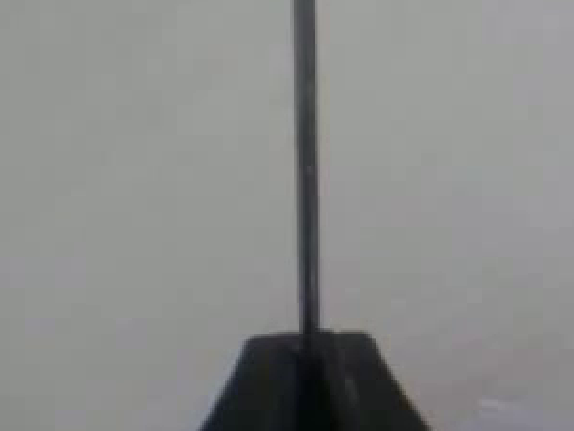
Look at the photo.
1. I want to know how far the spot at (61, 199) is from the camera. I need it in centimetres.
24.6
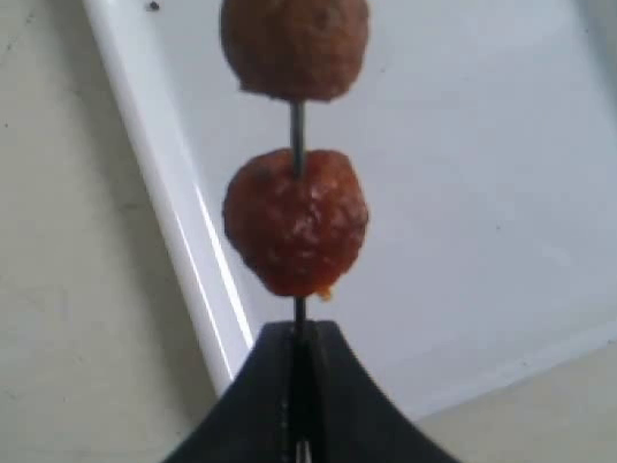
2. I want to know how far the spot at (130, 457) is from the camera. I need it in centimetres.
19.0
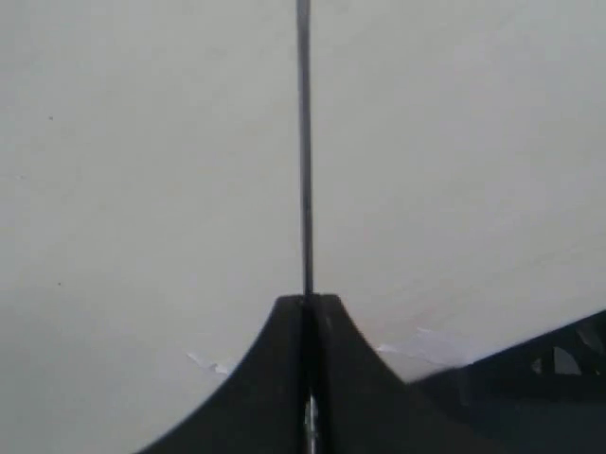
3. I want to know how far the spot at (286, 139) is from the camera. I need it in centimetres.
22.2
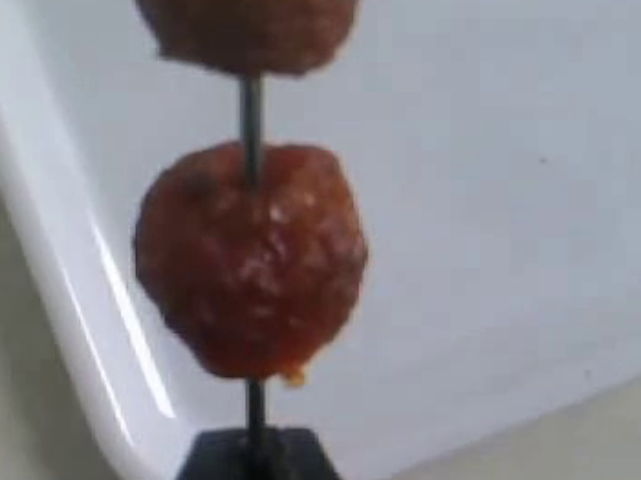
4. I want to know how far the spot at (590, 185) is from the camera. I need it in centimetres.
21.1
